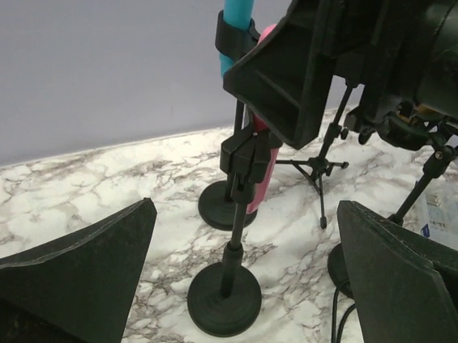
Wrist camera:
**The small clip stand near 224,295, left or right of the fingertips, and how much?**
47 mm to the left.

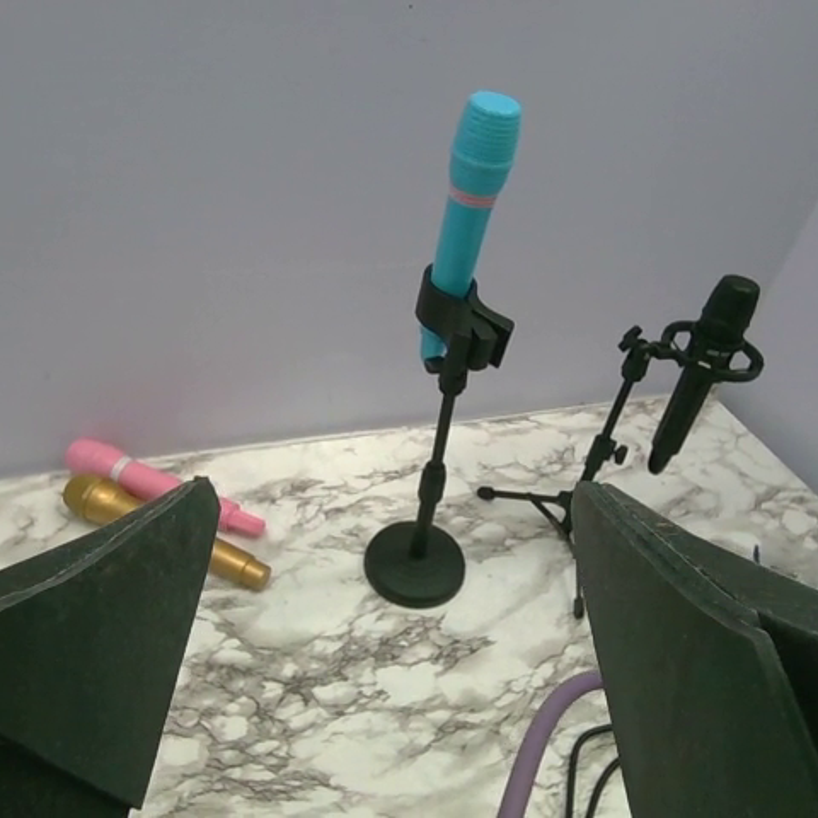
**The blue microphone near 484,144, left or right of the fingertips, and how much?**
45 mm to the right.

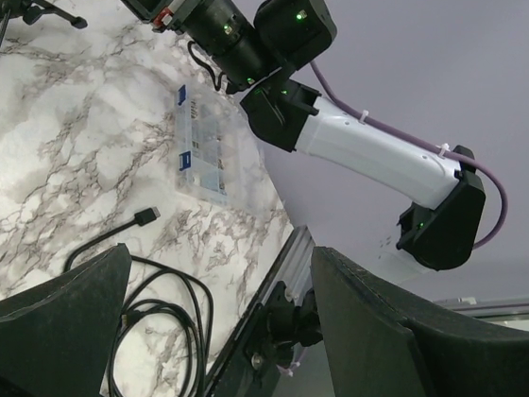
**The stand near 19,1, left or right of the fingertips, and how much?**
216 mm to the left.

